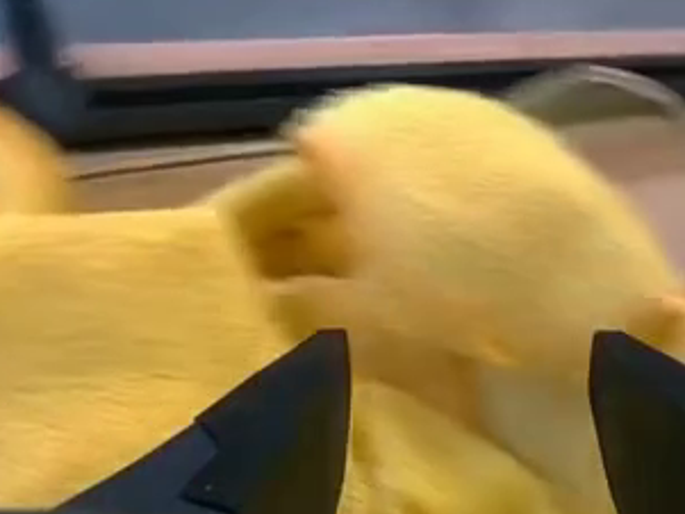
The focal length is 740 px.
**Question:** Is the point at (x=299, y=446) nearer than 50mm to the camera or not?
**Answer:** No

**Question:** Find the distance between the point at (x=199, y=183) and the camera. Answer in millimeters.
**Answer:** 274mm

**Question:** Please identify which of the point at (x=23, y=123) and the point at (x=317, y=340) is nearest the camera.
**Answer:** The point at (x=317, y=340)

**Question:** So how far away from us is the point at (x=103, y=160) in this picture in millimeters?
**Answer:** 272mm

